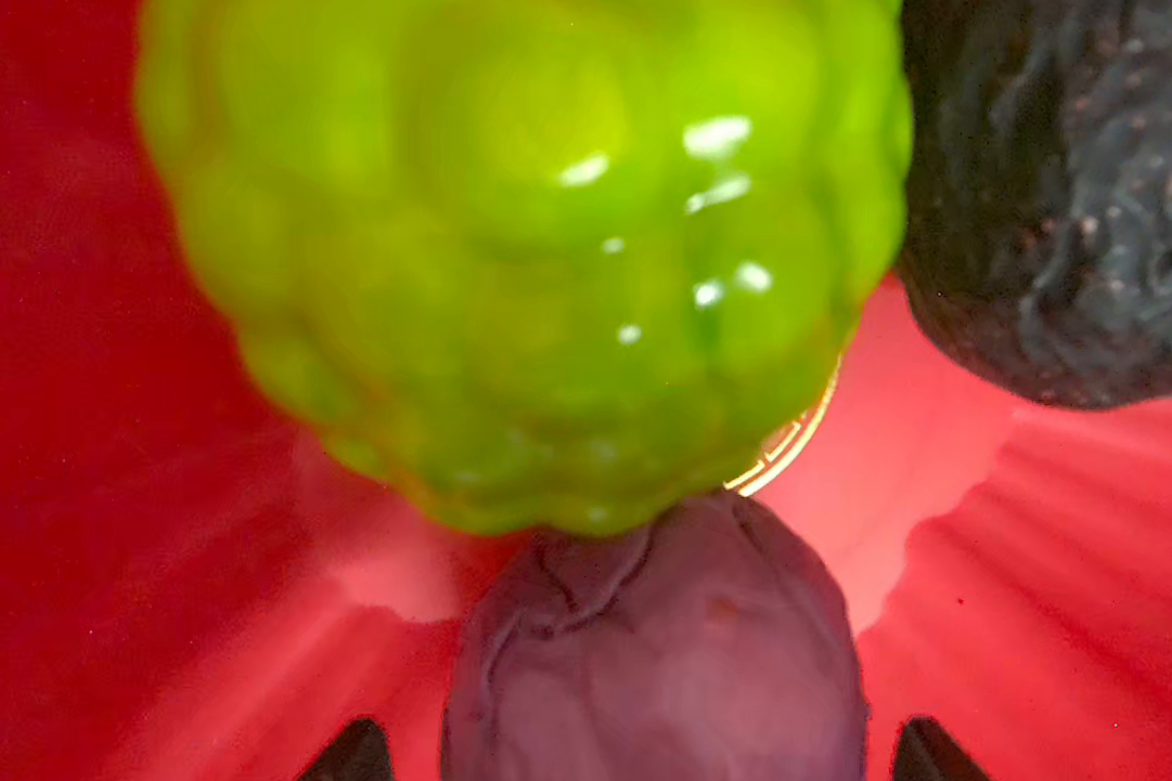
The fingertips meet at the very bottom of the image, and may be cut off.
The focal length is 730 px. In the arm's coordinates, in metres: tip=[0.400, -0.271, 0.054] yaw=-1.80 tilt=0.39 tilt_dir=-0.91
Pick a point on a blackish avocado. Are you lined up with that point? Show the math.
Blackish avocado: pixel (1150, 178)
Spot straight below the gripper: (636, 766)
Gap right in the picture ~ 0.052 m
Gap up in the picture ~ 0.071 m
Picture right, in the arm's axes = (cos(yaw), sin(yaw)) = (cos(-1.80), sin(-1.80)) = (-0.227, -0.974)
Picture up, in the arm's axes = (-sin(yaw), cos(yaw)) = (0.974, -0.227)
Move = gap right * picture right + gap up * picture up = 0.052 * (-0.227, -0.974) + 0.071 * (0.974, -0.227) = (0.057, -0.067) m
Goal = tip + move = (0.400, -0.271) + (0.057, -0.067) = (0.457, -0.338) m
Distance to move = sqrt(0.057**2 + (-0.067)**2) = 0.088 m
Lined up (within 0.02 m)? 0.088 >= 0.02, so no
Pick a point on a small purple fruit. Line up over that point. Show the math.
Small purple fruit: pixel (652, 751)
Spot straight below the gripper: (636, 766)
Gap right in the picture ~ -0.002 m
Gap up in the picture ~ 0.011 m
Picture right, in the arm's axes = (cos(yaw), sin(yaw)) = (cos(-1.80), sin(-1.80)) = (-0.227, -0.974)
Picture up, in the arm's axes = (-sin(yaw), cos(yaw)) = (0.974, -0.227)
Move = gap right * picture right + gap up * picture up = -0.002 * (-0.227, -0.974) + 0.011 * (0.974, -0.227) = (0.011, -0.001) m
Goal = tip + move = (0.400, -0.271) + (0.011, -0.001) = (0.411, -0.272) m
Distance to move = sqrt(0.011**2 + (-0.001)**2) = 0.011 m
Lined up before moving (within 0.02 m)? 0.011 < 0.02, so yes
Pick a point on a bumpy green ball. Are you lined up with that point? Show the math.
Bumpy green ball: pixel (522, 96)
Spot straight below the gripper: (636, 766)
Gap right in the picture ~ -0.016 m
Gap up in the picture ~ 0.073 m
Picture right, in the arm's axes = (cos(yaw), sin(yaw)) = (cos(-1.80), sin(-1.80)) = (-0.227, -0.974)
Picture up, in the arm's axes = (-sin(yaw), cos(yaw)) = (0.974, -0.227)
Move = gap right * picture right + gap up * picture up = -0.016 * (-0.227, -0.974) + 0.073 * (0.974, -0.227) = (0.075, -0.001) m
Goal = tip + move = (0.400, -0.271) + (0.075, -0.001) = (0.475, -0.272) m
Distance to move = sqrt(0.075**2 + (-0.001)**2) = 0.075 m
Lined up (within 0.02 m)? 0.075 >= 0.02, so no
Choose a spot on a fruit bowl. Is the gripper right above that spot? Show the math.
Fruit bowl: pixel (9, 601)
Spot straight below the gripper: (636, 766)
Gap right in the picture ~ -0.074 m
Gap up in the picture ~ 0.024 m
Picture right, in the arm's axes = (cos(yaw), sin(yaw)) = (cos(-1.80), sin(-1.80)) = (-0.227, -0.974)
Picture up, in the arm's axes = (-sin(yaw), cos(yaw)) = (0.974, -0.227)
Move = gap right * picture right + gap up * picture up = -0.074 * (-0.227, -0.974) + 0.024 * (0.974, -0.227) = (0.040, 0.067) m
Goal = tip + move = (0.400, -0.271) + (0.040, 0.067) = (0.440, -0.204) m
Distance to move = sqrt(0.040**2 + 0.067**2) = 0.078 m
Lined up (within 0.02 m)? 0.078 >= 0.02, so no
